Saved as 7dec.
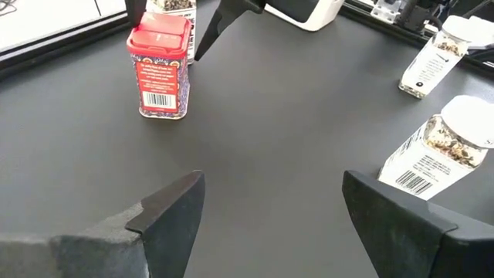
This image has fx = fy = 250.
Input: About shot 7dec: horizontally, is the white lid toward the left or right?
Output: Right
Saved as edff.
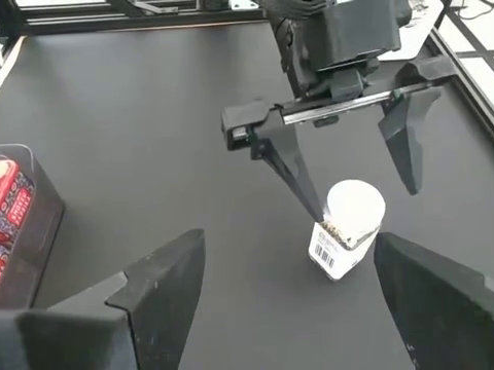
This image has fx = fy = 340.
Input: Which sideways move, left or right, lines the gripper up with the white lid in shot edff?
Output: Right
